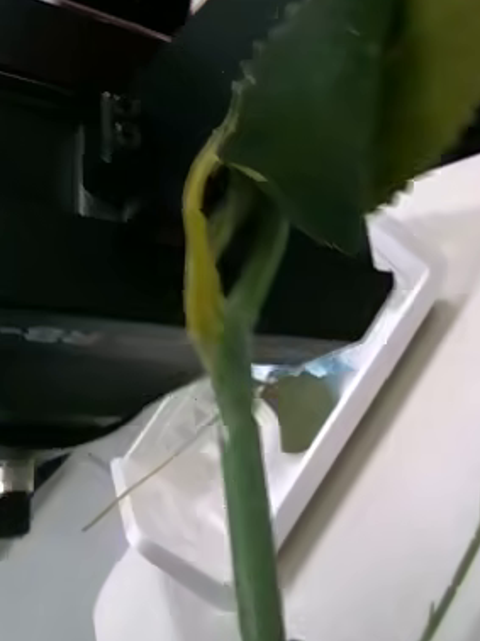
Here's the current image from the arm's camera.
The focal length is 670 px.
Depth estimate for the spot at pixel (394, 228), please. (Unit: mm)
627
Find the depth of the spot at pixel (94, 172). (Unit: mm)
118
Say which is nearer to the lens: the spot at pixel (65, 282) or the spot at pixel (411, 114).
spot at pixel (411, 114)
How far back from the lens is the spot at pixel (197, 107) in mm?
105
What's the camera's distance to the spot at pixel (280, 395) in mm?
713
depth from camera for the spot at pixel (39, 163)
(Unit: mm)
119
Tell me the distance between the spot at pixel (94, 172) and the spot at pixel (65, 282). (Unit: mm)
21
